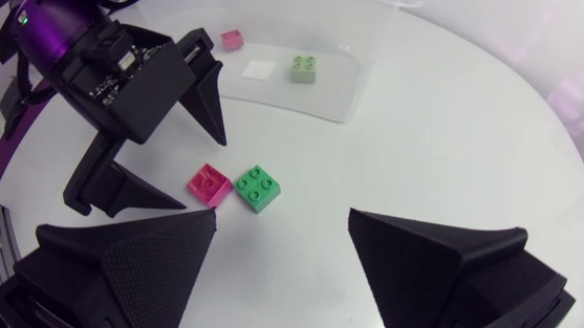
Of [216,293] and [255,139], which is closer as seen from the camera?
[216,293]

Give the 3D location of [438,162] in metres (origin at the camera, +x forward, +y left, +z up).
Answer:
(0.247, -0.175, -0.001)

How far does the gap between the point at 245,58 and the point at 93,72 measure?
0.920 ft

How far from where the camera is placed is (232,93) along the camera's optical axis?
0.300 meters

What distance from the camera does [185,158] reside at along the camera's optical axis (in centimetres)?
25.4

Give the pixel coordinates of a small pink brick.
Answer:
[231, 40]

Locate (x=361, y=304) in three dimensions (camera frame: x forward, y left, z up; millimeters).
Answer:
(180, -62, -126)

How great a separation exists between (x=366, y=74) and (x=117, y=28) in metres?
0.311

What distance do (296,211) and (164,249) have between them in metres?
0.165

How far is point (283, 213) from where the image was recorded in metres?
0.224

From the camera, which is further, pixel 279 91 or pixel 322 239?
pixel 279 91

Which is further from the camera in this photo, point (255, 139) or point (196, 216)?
point (255, 139)

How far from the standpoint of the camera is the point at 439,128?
0.271m

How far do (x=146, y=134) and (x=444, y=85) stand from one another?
396mm

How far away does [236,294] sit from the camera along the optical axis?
0.610 ft

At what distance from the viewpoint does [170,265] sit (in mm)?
70

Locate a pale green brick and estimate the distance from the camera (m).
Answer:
(302, 68), 0.290 m

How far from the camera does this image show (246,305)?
7.16 inches

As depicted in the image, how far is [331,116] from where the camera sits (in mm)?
278
